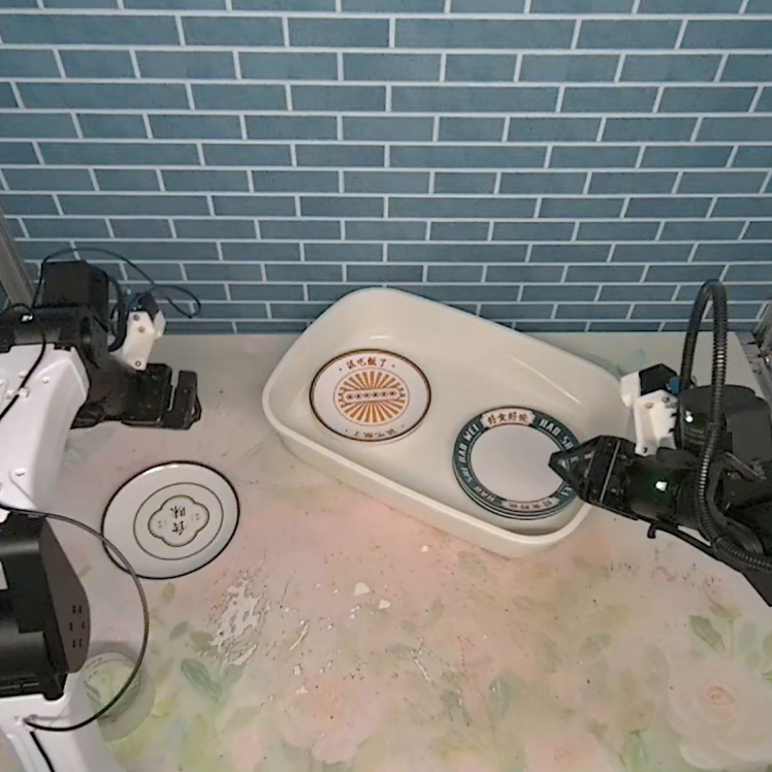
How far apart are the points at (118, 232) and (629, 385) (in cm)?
76.7
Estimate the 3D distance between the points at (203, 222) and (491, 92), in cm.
44.1
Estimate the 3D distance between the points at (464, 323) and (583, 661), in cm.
50.2
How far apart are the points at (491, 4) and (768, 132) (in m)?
0.42
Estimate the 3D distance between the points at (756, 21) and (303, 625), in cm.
89.5
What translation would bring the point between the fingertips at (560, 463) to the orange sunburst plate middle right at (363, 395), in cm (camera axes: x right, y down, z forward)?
-21.4, -7.5, 34.1
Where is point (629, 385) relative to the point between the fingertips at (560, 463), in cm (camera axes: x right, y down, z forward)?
5.4, -8.1, -5.2
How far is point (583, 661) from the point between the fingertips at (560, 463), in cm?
26.6
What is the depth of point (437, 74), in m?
0.93
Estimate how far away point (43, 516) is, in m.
0.50
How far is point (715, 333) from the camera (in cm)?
57.3
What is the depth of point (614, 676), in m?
0.89
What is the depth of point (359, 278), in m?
1.18
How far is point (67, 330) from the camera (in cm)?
63.3
